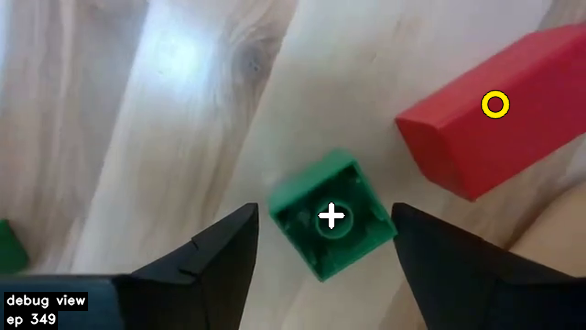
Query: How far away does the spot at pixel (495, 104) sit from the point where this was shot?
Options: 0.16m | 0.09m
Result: 0.09m
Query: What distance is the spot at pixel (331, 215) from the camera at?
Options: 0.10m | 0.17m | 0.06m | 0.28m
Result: 0.10m
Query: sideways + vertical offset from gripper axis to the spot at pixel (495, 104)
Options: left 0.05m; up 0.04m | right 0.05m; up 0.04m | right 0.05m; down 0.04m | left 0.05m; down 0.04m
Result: right 0.05m; up 0.04m
